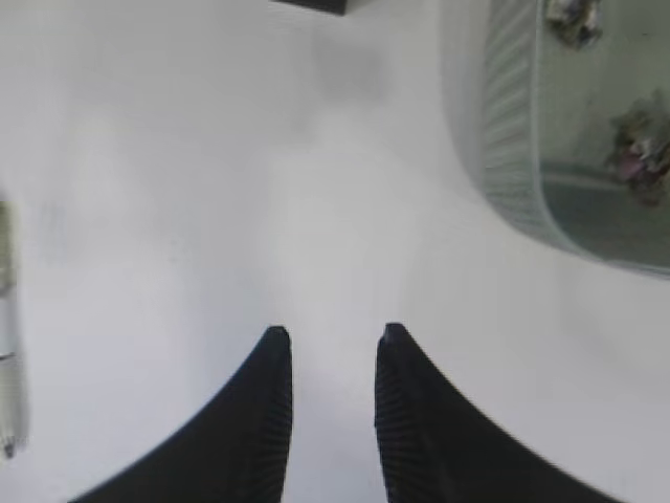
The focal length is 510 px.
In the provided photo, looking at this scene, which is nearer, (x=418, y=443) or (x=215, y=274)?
(x=418, y=443)

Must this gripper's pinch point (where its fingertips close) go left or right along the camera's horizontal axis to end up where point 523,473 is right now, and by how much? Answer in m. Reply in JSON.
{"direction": "right", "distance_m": 0.024}

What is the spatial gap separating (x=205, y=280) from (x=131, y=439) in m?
0.094

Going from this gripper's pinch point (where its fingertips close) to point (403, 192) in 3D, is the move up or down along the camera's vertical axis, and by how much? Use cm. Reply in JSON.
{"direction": "up", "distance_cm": 4.7}

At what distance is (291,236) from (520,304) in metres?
0.134

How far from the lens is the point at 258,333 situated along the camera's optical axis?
28.0 centimetres

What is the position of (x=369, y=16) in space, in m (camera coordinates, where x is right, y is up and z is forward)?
(0.017, 0.116, 0.280)

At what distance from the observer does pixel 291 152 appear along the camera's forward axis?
279mm

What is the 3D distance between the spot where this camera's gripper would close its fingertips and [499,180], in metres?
0.148

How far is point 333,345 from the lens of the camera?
0.927 ft

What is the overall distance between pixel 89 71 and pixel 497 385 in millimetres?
277

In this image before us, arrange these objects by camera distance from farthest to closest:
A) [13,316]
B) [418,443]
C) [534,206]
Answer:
[13,316] > [534,206] > [418,443]

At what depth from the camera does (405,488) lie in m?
0.088

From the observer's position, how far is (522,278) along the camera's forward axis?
289 mm

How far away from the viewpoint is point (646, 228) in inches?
11.38

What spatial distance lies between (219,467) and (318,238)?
0.707 ft

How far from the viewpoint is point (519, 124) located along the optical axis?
20.5 centimetres

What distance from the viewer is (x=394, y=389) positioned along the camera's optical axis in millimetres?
95

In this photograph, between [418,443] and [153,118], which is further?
[153,118]

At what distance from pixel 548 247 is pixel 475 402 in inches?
3.77

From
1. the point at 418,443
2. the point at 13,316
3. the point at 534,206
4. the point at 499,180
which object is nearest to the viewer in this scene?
the point at 418,443

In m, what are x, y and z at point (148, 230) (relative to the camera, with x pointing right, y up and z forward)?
(-0.100, 0.001, 0.274)

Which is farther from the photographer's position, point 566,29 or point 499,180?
point 566,29

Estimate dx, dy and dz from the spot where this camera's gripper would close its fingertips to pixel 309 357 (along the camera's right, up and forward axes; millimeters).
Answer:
(-14, -44, 161)

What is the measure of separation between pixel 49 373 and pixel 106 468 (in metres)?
0.059

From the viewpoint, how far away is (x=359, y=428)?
0.935 feet

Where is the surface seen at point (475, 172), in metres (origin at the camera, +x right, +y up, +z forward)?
(0.077, 0.032, 0.285)
